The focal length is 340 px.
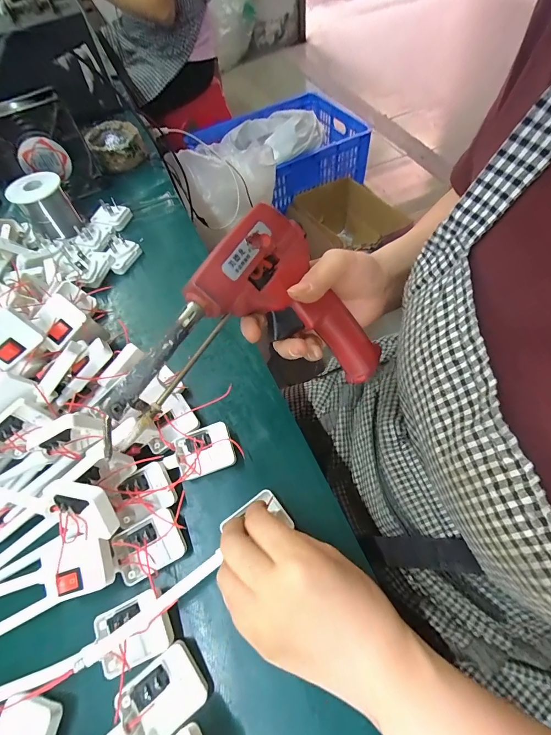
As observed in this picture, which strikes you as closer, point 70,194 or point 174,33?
point 70,194

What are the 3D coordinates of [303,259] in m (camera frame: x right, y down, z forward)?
(0.020, -0.077, 0.241)

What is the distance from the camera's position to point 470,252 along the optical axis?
7.36 inches

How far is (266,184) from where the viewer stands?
2.996 feet

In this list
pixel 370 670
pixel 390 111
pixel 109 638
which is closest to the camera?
pixel 370 670

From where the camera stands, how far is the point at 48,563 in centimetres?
25.1

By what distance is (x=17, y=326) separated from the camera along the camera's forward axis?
283 mm

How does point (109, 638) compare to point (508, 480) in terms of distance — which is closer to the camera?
point (508, 480)

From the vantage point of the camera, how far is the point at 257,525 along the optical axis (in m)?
0.21

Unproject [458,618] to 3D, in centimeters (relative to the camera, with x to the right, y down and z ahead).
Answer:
(16.6, 22.7, 30.8)

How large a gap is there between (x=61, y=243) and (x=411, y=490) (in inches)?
19.58

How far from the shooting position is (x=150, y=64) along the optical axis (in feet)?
3.57

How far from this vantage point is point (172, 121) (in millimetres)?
1248

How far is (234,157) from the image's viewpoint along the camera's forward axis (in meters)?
0.84

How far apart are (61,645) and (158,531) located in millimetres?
93

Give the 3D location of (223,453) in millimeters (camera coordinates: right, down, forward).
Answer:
(-44, 73, 290)

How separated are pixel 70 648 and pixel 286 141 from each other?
1.28 meters

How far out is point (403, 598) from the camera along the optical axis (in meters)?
0.32

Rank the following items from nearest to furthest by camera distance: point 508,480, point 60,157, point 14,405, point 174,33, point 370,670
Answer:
point 508,480, point 370,670, point 14,405, point 60,157, point 174,33

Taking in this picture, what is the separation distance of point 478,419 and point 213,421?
0.22m

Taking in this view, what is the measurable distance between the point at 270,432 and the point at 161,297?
21.5 centimetres

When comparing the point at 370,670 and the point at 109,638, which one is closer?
the point at 370,670

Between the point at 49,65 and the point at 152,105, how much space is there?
69.1 cm
